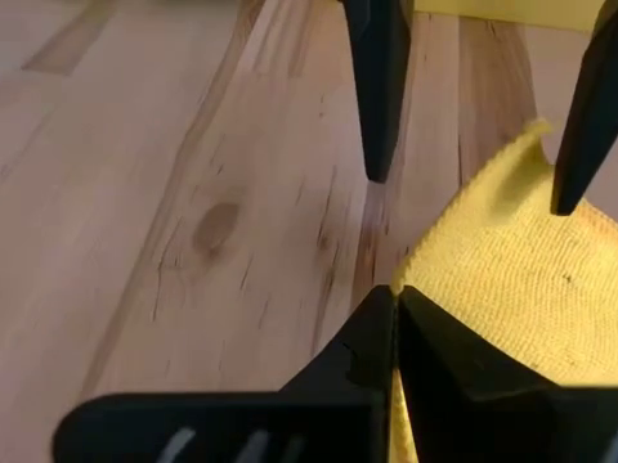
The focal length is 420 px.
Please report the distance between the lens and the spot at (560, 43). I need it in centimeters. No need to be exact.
It's about 25 centimeters away.
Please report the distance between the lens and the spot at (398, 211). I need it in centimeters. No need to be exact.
It's about 19 centimeters away.
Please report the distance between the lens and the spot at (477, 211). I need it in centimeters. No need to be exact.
It's about 18 centimeters away.
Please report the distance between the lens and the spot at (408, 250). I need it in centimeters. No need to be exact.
It's about 18 centimeters away.
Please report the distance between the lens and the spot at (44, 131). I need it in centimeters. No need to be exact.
It's about 23 centimeters away.
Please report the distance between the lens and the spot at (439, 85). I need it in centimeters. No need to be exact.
It's about 23 centimeters away.
